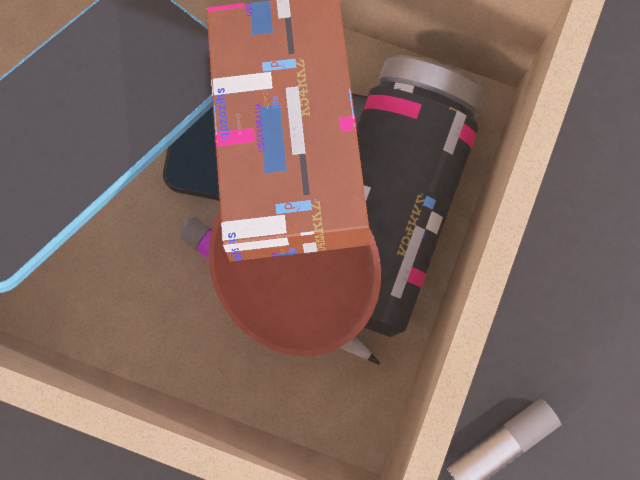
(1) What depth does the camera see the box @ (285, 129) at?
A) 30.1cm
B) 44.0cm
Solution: B
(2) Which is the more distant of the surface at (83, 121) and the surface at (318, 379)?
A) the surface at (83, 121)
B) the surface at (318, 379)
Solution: B
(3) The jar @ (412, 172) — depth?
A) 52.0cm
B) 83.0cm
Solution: A
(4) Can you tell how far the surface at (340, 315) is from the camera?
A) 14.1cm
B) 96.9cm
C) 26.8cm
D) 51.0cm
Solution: D
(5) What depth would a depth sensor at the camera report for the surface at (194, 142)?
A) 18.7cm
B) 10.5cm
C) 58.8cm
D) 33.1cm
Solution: C
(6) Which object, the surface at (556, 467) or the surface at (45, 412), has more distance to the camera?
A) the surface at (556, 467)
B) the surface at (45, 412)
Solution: A
